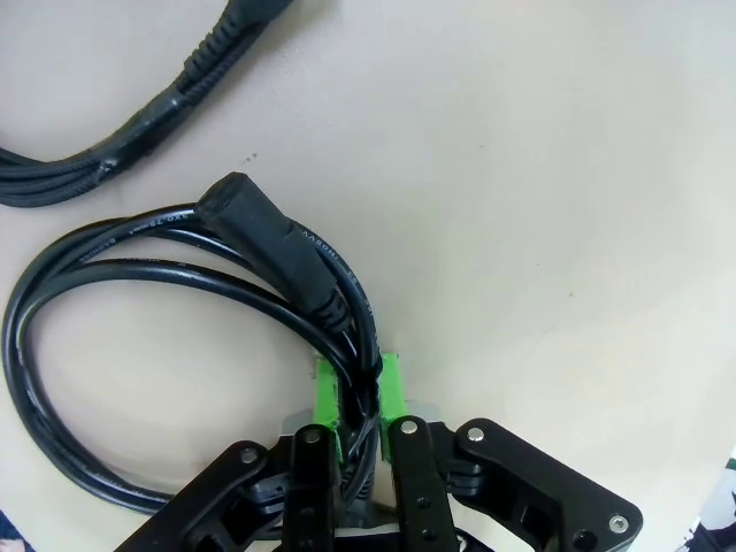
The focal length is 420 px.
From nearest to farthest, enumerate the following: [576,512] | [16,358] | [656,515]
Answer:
[576,512] < [16,358] < [656,515]

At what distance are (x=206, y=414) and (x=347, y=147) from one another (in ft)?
0.385

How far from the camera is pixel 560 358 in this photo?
0.176m

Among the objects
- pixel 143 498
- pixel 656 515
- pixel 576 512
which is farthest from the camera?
pixel 656 515

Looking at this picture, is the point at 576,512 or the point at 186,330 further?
the point at 186,330

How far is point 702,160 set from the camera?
15.5 centimetres

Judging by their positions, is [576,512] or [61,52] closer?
[576,512]

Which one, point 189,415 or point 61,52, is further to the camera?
point 189,415

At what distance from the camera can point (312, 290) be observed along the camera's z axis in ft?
0.387

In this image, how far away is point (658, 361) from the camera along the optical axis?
19.3cm

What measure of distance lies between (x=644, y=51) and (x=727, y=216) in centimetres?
11.0

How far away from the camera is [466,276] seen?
0.154 metres

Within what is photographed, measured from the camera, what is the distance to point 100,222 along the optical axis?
0.398 ft

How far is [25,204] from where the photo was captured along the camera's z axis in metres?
0.108

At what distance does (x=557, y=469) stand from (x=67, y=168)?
164 millimetres

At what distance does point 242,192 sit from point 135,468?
0.150 meters

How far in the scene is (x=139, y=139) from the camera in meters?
0.107

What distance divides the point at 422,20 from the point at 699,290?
0.201 meters

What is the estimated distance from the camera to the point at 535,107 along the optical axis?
13.5 cm

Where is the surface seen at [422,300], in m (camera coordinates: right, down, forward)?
(0.019, 0.007, 0.154)

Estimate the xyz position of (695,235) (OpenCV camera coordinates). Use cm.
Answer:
(16.8, -2.4, 16.9)

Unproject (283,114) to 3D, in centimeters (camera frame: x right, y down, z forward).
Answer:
(-2.8, -5.3, 12.4)

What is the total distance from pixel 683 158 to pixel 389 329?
0.161 m
